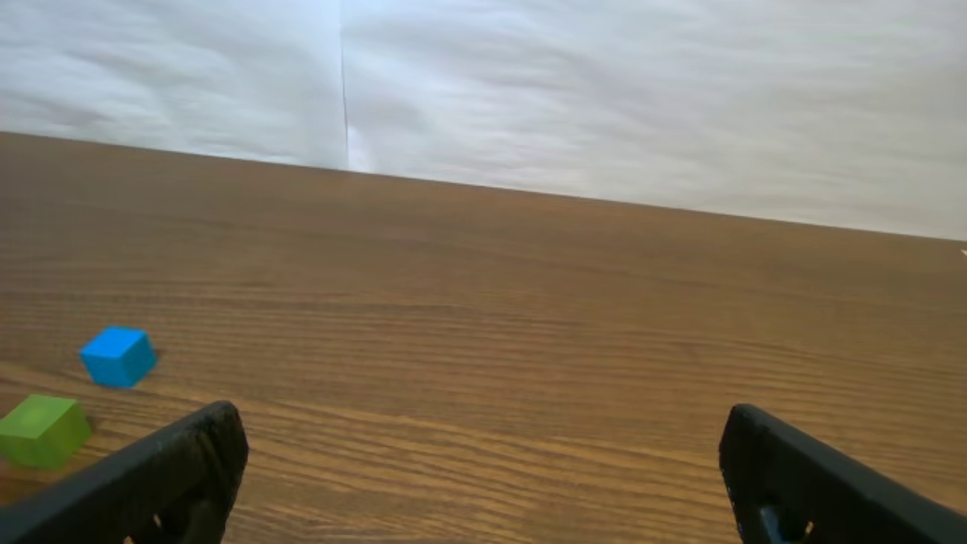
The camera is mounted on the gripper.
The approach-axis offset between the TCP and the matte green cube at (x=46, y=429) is 10.9 centimeters.
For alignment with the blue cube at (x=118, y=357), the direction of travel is left.
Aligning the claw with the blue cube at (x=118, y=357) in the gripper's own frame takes 22.8 centimeters to the left and 11.4 centimeters down.
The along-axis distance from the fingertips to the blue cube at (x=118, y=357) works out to 16.7 centimeters.
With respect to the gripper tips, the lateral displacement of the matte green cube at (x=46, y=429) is 22.8 centimeters to the left.
